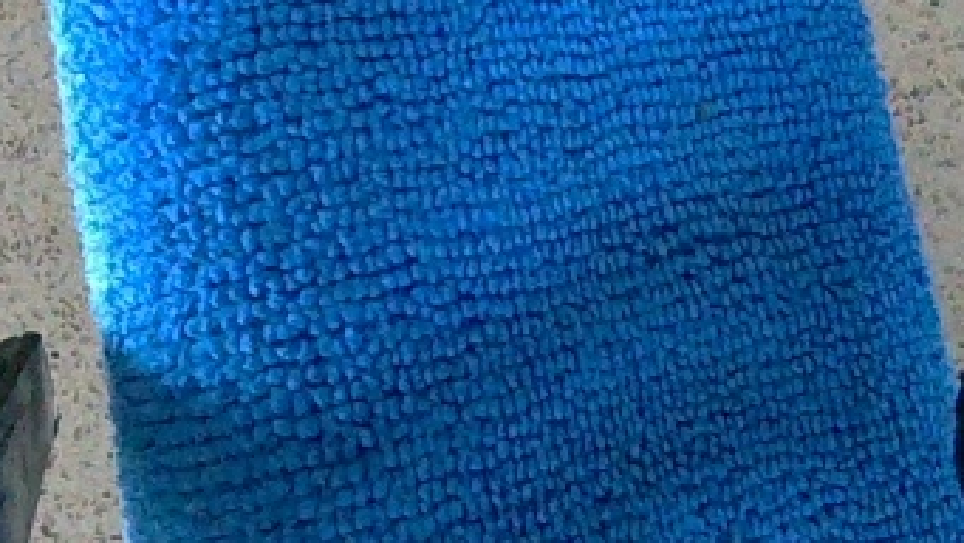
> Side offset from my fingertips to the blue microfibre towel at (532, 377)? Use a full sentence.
The TCP must translate sideways to align with the blue microfibre towel, by 0.3 centimetres right.
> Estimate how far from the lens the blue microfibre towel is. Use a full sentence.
The estimated depth of the blue microfibre towel from the camera is 9.7 centimetres.
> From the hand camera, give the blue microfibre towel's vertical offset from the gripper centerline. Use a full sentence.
Seen from the wrist camera, the blue microfibre towel sits off the gripper axis vertically, at 0.4 centimetres up.
